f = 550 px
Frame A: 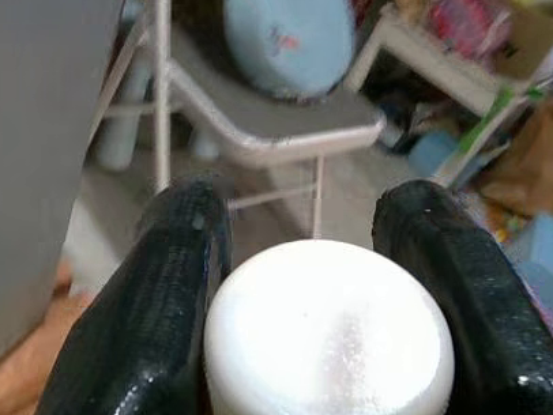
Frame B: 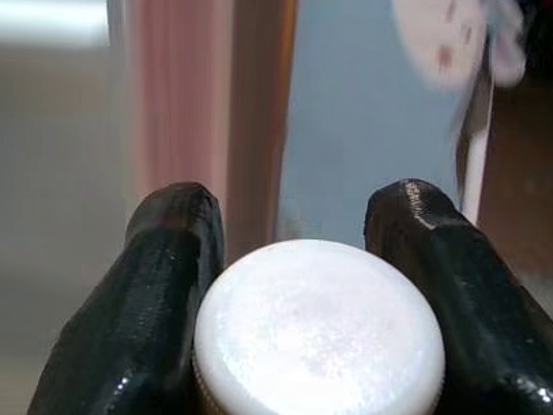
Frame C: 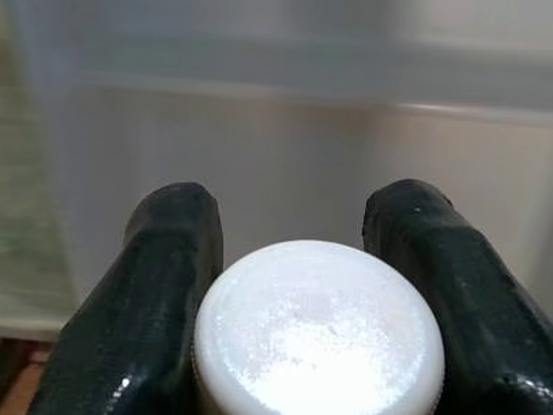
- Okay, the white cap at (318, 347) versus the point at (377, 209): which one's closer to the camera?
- The white cap at (318, 347)
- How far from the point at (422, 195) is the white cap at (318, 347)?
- Approx. 4 centimetres
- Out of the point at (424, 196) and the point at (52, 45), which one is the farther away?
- The point at (52, 45)
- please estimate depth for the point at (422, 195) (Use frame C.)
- Approx. 9 centimetres
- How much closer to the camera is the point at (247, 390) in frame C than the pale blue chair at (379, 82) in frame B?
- 53 centimetres
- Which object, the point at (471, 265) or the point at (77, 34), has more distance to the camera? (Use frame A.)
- The point at (77, 34)
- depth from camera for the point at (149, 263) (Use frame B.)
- Approx. 7 centimetres
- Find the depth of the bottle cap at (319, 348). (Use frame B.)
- Approx. 6 centimetres
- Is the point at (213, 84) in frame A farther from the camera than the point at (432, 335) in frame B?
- Yes
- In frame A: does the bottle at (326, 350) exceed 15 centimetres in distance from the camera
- No
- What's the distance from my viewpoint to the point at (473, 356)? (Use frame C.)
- Approx. 6 centimetres
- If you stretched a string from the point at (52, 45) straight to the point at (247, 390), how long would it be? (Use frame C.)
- Approx. 29 centimetres
